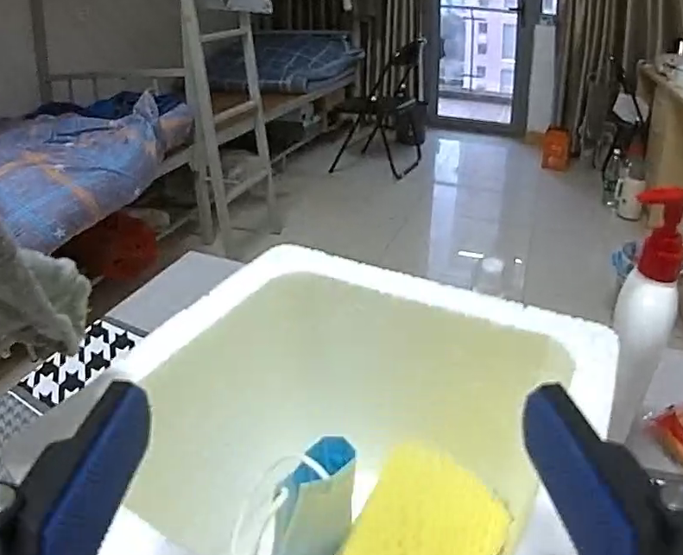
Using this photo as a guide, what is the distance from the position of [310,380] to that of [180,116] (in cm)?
181.4

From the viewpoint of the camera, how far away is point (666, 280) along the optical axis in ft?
0.862

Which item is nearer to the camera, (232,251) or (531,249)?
(232,251)

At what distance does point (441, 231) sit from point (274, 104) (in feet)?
3.709

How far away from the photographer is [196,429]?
0.697ft

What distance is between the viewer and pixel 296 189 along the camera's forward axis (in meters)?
2.776

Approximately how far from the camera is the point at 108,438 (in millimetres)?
91

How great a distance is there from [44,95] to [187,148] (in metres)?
0.978

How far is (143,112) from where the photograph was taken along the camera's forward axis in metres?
1.528

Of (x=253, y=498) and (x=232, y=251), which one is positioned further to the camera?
(x=232, y=251)

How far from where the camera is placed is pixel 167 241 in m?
2.241

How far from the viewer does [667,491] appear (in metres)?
0.071

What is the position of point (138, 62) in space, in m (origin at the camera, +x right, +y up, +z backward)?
(-1.200, 1.254, -2.777)

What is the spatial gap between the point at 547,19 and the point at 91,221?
10.752 ft

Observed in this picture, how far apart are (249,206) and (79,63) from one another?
122.1cm

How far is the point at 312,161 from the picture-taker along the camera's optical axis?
3.139 metres

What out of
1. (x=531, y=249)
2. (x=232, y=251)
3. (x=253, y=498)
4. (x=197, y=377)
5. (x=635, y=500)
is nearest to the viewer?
(x=635, y=500)

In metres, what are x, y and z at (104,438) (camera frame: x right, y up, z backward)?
(-0.045, -0.031, -0.090)

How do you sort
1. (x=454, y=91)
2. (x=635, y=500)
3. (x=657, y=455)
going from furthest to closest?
1. (x=454, y=91)
2. (x=657, y=455)
3. (x=635, y=500)

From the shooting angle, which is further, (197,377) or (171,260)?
(171,260)

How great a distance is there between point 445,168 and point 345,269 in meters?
2.966

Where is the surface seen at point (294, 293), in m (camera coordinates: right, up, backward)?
(-0.022, -0.008, -0.254)

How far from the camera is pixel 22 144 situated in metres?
1.314
